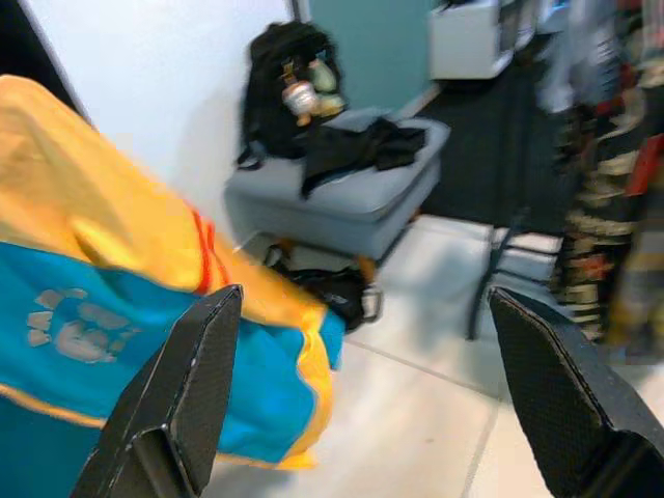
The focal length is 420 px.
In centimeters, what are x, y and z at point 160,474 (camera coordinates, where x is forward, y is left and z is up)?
(7.0, 2.9, -3.8)

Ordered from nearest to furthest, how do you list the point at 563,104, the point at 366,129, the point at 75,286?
the point at 75,286, the point at 563,104, the point at 366,129

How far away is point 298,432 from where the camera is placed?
0.587 metres

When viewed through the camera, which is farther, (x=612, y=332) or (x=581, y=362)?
(x=612, y=332)

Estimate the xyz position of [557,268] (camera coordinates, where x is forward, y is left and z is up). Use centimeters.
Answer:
(95.0, -49.9, -5.6)

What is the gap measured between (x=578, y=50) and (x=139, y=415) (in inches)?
31.57

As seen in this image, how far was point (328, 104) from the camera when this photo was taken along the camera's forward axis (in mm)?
1205

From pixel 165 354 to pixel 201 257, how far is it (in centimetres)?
33.1

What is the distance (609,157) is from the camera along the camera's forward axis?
2.027ft

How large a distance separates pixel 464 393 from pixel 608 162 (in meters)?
0.589

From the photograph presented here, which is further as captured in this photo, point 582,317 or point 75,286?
point 582,317

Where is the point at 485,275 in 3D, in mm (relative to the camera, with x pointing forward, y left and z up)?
(1113, -394, -85)

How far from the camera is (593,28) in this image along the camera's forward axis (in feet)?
2.087

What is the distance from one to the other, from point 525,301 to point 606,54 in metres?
0.716

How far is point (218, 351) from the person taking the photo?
0.298 ft

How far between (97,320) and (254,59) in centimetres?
97.3

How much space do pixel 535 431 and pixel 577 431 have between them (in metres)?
0.016

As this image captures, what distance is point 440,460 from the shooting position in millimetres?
866

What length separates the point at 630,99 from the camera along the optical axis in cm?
57.8

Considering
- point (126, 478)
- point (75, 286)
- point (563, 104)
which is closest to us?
point (126, 478)

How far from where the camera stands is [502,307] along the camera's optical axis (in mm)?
105

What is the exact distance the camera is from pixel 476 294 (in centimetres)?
109.4

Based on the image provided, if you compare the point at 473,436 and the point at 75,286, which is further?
the point at 473,436
